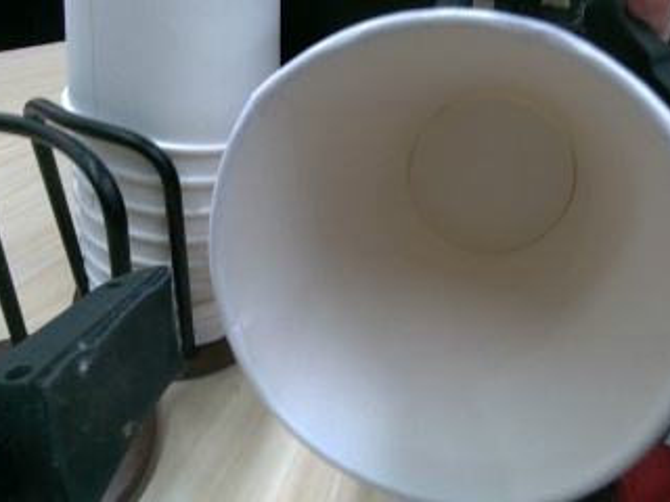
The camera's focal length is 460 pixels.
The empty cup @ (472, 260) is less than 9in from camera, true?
yep
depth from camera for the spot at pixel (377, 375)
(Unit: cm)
about 8.9cm
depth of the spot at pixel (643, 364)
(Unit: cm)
about 6.0cm
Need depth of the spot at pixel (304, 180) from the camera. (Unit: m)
about 0.084m
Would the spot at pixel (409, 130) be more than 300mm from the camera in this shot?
nope
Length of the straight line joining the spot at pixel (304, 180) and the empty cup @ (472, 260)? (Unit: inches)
about 3.5in
